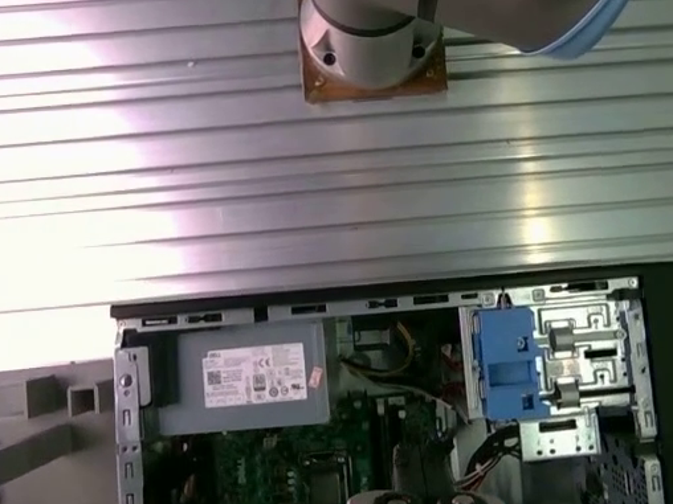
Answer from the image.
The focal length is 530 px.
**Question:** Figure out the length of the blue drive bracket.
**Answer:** 8.1 cm.

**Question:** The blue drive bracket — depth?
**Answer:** It's 39.2 cm away.

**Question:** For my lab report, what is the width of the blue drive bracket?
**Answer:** It's about 4.2 cm across.

